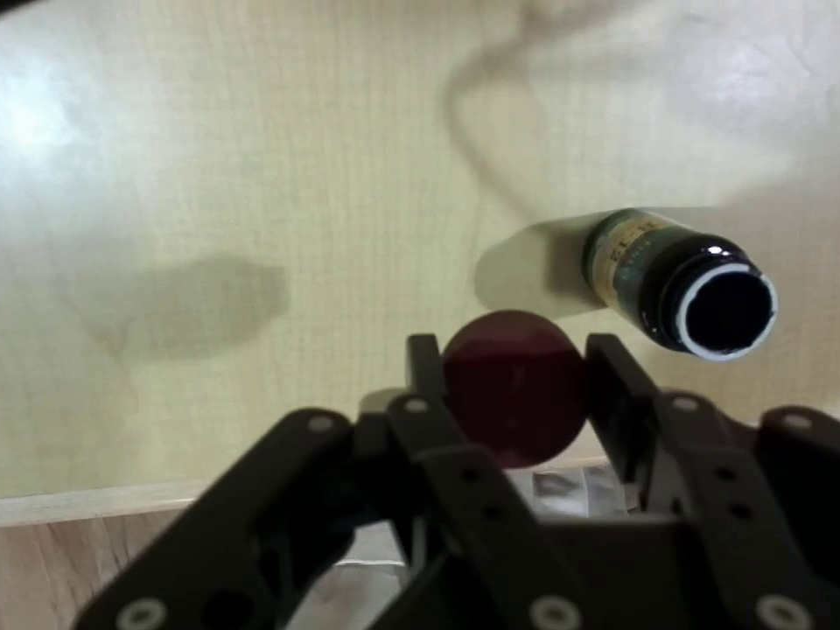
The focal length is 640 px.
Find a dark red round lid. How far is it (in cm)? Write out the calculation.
Location: (515, 403)
Opposite edges: (473, 321), (561, 452)
Span in pixels = √((561 - 473)² + (452 - 321)²) = 158 px
Actual span ≈ 4.1 cm
Distance from the camera = focal length × actual span / span in pixels = 640 × 4.1 / 158 = 16.6 cm
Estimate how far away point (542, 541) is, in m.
0.082
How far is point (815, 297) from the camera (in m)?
0.321
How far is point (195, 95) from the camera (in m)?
0.272
